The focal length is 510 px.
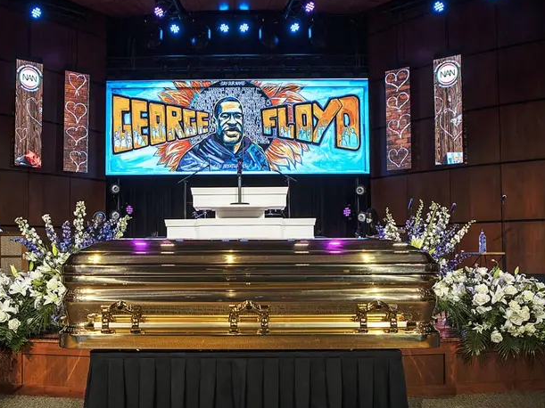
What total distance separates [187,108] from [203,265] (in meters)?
8.51

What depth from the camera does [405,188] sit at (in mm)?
9791

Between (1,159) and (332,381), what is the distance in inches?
318

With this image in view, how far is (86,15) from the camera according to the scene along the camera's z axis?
386 inches

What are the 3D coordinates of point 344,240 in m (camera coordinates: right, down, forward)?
(0.32, 0.16, 2.30)

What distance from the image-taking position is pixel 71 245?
12.3 feet

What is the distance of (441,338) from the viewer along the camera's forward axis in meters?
3.24

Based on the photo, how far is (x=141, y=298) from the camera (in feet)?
6.08

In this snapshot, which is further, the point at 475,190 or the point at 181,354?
the point at 475,190

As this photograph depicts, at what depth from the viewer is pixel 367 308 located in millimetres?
1915

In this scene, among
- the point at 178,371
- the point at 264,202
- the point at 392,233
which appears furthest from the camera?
the point at 392,233

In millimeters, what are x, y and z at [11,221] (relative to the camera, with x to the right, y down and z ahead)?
(-4521, 301, 8439)

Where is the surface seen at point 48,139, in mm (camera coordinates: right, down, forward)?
(-4129, -1194, 9066)

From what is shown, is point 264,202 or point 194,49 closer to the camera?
point 264,202

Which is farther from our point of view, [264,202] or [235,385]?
[264,202]

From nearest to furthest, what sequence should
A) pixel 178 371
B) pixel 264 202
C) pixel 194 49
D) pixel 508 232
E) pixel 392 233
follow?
pixel 178 371 → pixel 264 202 → pixel 392 233 → pixel 508 232 → pixel 194 49

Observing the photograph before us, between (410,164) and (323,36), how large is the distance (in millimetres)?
3040

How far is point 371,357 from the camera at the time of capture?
7.34 ft

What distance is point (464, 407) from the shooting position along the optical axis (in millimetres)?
2985

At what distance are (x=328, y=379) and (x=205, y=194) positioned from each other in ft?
3.70

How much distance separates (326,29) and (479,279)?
805 cm

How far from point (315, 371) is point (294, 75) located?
8.59 metres

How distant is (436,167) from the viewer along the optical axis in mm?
9384
